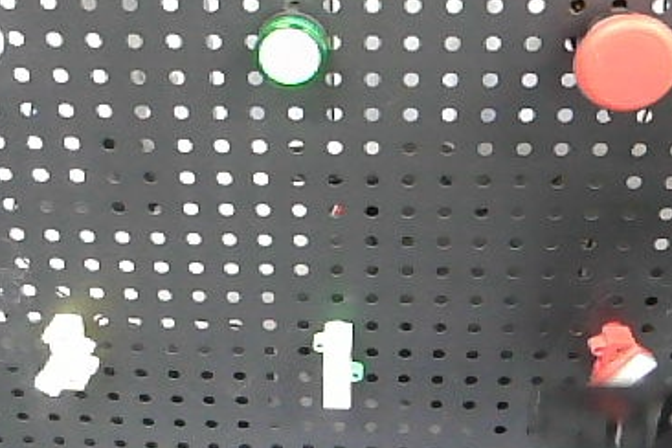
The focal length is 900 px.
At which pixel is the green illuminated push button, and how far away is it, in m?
(292, 50), 0.346 m
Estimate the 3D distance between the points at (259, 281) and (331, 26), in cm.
12.8
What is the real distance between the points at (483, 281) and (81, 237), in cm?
18.1
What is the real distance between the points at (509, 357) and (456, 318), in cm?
3.5
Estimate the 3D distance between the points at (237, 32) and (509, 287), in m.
0.167
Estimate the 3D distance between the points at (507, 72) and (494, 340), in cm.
13.5
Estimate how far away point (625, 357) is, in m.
0.411
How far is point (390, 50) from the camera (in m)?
0.359
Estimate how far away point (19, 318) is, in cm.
43.0
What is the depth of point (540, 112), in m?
0.368
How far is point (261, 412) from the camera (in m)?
0.447
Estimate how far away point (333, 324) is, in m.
0.417
